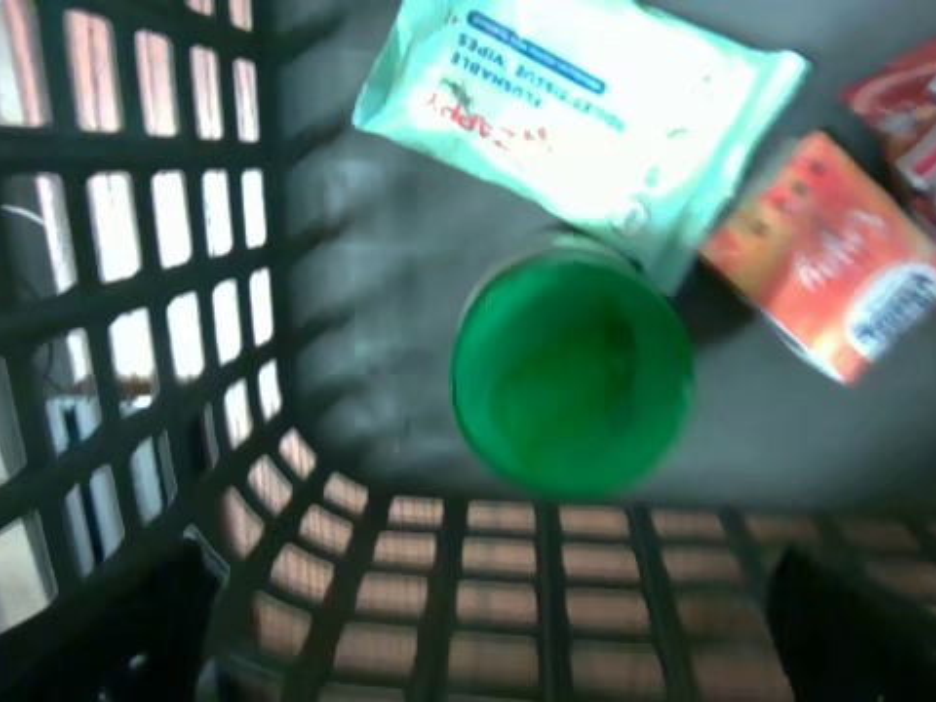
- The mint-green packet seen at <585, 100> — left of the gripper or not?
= Nope.
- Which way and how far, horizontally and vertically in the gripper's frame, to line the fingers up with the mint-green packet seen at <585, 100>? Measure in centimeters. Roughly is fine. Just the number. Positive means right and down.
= (3, -6)
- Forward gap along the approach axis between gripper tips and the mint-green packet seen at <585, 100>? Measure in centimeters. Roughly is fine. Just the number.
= 15
